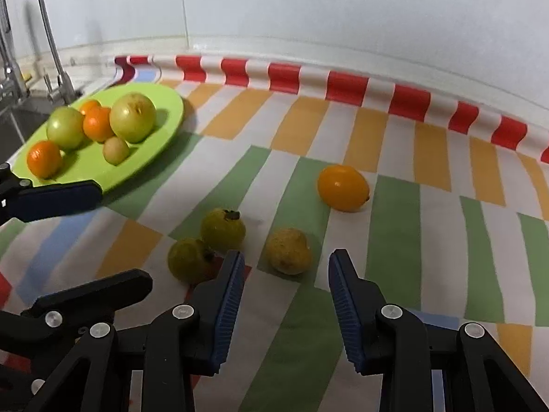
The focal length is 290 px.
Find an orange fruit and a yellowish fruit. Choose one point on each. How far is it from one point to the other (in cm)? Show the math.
Orange fruit: at (343, 187), depth ≈ 19.7 cm
Yellowish fruit: at (288, 250), depth ≈ 16.2 cm
Difference across the image ≈ 5.3 cm
Depth difference = 19.7 - 16.2 = 3.5 cm
Total distance = √(difference across the image² + depth difference²) = √(5.3² + 3.5²) = 6.4 cm
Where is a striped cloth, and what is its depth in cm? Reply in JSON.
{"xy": [398, 223], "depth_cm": 20.2}
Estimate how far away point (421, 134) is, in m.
0.286
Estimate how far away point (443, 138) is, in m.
0.282
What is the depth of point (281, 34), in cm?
31.6
